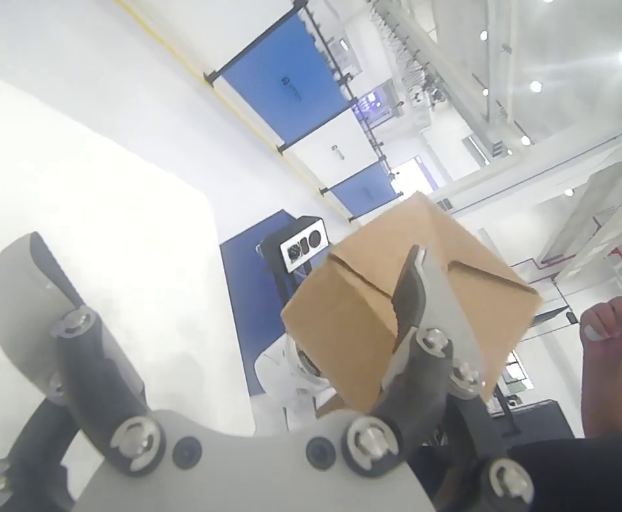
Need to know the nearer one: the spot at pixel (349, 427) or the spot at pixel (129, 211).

spot at pixel (349, 427)

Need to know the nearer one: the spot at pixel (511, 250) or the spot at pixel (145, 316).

spot at pixel (145, 316)

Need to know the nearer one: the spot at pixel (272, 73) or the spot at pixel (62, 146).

spot at pixel (62, 146)

